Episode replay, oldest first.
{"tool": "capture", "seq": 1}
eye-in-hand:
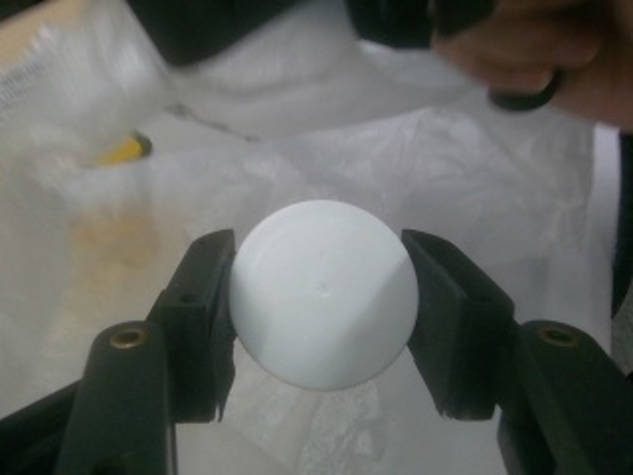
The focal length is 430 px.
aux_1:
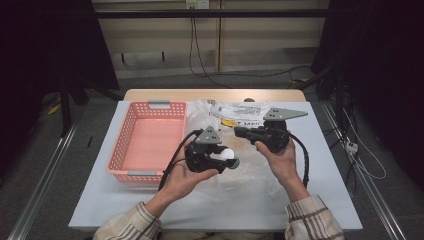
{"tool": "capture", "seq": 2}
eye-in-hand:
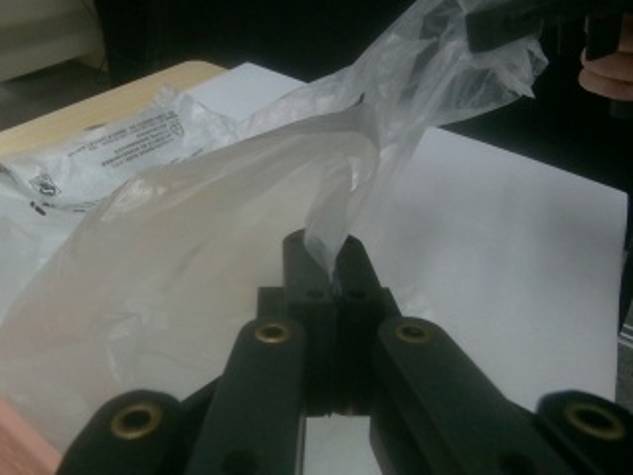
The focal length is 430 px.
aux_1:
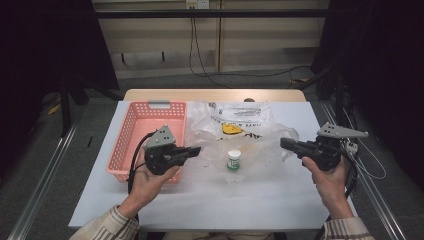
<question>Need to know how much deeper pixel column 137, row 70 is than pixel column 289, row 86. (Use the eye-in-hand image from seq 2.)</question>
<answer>40.0 in</answer>
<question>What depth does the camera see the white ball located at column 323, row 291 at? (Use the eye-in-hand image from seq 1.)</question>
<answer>3.1 in</answer>
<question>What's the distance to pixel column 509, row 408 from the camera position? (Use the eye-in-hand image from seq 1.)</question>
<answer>2.7 in</answer>
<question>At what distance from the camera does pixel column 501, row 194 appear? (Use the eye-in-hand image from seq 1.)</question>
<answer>12.8 in</answer>
